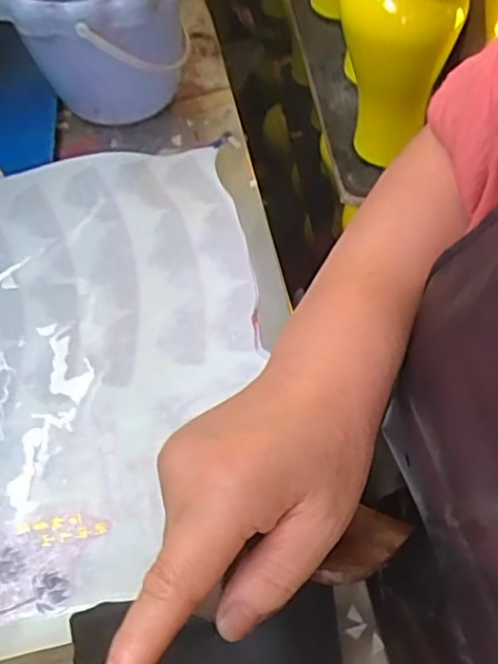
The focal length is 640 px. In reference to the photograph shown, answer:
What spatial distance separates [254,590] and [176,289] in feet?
1.008

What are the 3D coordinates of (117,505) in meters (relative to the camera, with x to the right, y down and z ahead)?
(-0.083, 0.113, 0.407)

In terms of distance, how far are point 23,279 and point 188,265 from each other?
0.125 meters

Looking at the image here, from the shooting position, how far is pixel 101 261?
528 millimetres

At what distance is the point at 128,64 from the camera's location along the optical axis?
0.561 m

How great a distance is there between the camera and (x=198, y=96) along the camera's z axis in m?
0.649

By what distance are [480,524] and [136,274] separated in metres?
0.352

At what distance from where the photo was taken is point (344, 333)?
0.289m

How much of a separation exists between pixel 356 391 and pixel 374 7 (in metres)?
0.416

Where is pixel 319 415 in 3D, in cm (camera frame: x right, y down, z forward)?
(2.8, 3.5, 25.1)

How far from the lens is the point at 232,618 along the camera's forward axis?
230 mm

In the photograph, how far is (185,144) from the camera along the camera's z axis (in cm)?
61.2

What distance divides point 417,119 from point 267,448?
471 mm

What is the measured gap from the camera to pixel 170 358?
47.0 cm

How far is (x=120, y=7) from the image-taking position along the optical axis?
0.528m

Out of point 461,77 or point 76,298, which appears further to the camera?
point 76,298

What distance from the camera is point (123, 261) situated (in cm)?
52.8

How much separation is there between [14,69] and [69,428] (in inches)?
16.08

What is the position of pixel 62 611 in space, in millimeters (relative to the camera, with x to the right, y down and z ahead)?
(-109, 165, 367)
